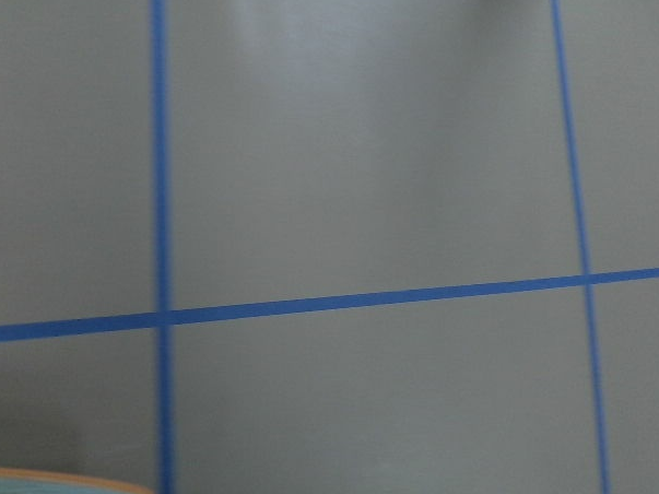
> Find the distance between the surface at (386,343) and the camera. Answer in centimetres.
42 cm
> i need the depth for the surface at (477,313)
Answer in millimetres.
463 mm
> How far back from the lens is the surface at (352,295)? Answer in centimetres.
41 cm
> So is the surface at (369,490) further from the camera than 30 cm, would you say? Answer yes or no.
yes
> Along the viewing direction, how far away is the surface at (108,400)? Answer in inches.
13 in
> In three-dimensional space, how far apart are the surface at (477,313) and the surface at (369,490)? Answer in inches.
7 in
